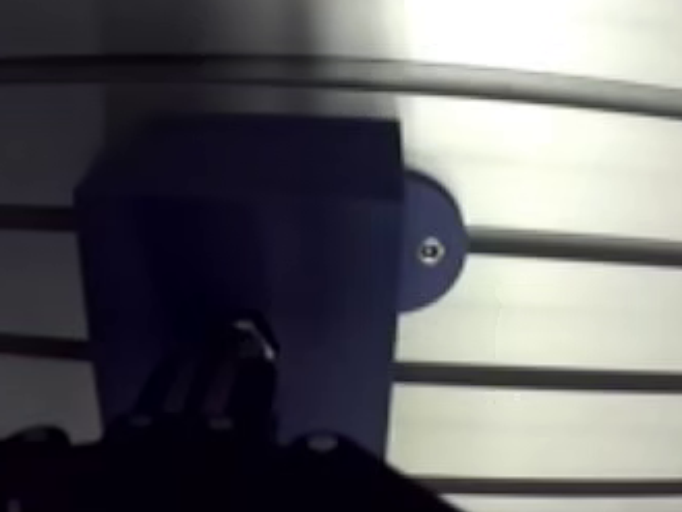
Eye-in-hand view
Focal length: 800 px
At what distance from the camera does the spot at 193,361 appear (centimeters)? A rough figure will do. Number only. 16
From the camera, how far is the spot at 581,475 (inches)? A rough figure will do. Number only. 11
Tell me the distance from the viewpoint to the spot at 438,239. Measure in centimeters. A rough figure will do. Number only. 24
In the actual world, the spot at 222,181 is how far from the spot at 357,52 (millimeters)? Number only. 69
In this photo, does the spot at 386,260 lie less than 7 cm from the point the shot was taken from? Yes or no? no
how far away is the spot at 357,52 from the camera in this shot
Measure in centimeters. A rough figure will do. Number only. 22
